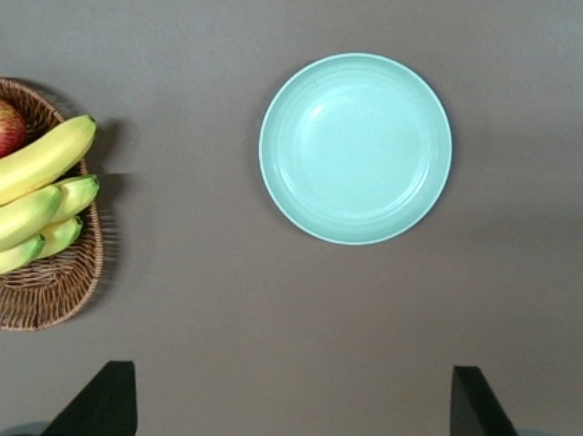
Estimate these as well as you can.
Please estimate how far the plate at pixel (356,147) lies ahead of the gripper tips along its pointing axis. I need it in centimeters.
41.5
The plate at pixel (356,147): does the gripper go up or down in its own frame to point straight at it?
up
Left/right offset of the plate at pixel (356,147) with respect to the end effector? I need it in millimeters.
39 to the right
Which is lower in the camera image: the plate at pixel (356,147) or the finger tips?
the finger tips
